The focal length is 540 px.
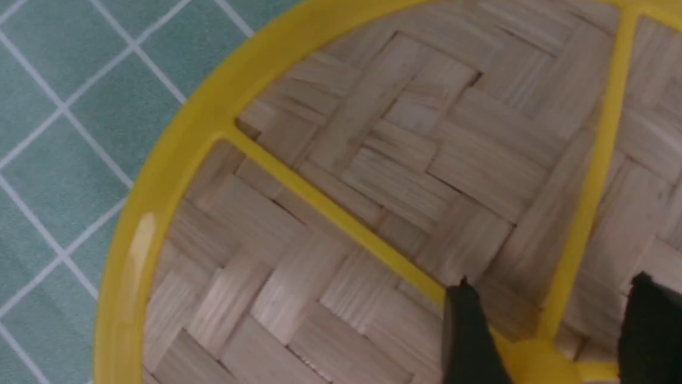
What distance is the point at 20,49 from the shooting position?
238 mm

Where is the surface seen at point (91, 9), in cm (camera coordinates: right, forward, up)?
(-10.9, 23.7, 8.0)

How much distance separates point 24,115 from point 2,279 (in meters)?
0.07

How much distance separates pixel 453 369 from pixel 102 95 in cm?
20.4

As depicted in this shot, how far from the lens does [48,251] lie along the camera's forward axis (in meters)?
0.23

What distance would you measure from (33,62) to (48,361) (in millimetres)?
129

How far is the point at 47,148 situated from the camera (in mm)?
233

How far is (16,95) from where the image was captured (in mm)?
236

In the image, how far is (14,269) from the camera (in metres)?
0.23

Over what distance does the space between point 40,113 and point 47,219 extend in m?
0.05

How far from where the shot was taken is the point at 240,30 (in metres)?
0.23

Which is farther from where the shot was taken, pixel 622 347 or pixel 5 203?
pixel 5 203

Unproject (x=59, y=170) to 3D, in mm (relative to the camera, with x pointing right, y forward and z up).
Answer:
(-121, 232, 9)

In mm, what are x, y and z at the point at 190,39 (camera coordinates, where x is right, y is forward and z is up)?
(-65, 234, 66)

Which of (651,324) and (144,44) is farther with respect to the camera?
(144,44)

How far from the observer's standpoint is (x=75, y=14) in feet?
0.78

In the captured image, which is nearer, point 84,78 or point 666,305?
point 666,305

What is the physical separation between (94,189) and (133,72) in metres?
0.05

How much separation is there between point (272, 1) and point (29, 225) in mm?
142

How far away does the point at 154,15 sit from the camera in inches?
9.27

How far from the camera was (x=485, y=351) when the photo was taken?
90mm
